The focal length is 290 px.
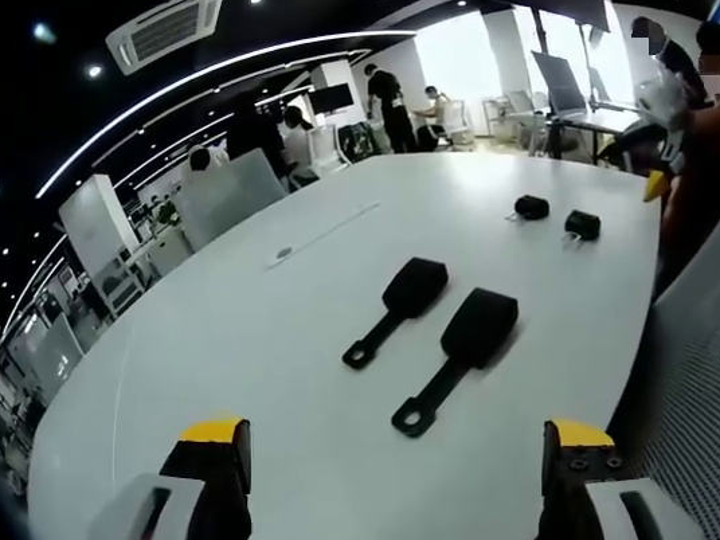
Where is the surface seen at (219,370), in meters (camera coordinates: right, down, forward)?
(-0.203, 0.137, 0.352)

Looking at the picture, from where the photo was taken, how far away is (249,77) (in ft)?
13.542

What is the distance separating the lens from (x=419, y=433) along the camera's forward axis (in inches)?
7.84

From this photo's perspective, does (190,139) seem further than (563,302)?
Yes

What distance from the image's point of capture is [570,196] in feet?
1.359

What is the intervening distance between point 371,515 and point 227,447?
15.2cm

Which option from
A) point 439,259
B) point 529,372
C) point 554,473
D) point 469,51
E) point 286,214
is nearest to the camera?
point 554,473

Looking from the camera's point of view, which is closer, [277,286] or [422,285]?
[422,285]

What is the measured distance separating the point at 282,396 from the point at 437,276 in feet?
0.728

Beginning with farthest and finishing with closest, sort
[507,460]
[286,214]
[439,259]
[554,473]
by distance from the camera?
[286,214]
[439,259]
[507,460]
[554,473]

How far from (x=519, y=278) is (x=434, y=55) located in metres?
5.061

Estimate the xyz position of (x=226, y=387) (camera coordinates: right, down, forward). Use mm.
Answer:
(-177, 147, 319)

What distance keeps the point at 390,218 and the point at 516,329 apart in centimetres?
36.8

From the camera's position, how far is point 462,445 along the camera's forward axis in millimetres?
177

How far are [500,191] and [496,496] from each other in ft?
1.744

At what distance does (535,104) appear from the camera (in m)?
2.273

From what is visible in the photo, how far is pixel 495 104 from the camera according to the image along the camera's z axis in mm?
3356

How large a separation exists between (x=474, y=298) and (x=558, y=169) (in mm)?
526

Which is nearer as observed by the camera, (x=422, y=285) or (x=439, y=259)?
(x=422, y=285)

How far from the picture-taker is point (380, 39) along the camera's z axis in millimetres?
4056

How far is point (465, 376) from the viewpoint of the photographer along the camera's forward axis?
0.745 ft

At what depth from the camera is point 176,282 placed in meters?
0.764

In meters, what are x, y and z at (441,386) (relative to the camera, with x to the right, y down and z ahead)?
(0.069, 0.101, 0.225)
